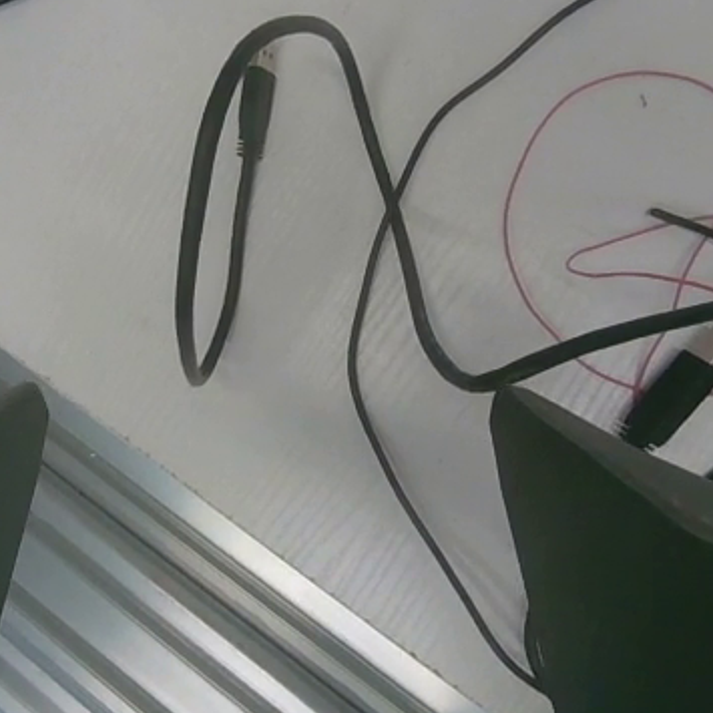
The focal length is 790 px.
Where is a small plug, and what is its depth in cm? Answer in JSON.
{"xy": [260, 75], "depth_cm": 32.1}
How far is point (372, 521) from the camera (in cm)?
30.7
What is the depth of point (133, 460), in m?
0.33
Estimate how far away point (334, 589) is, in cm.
31.0
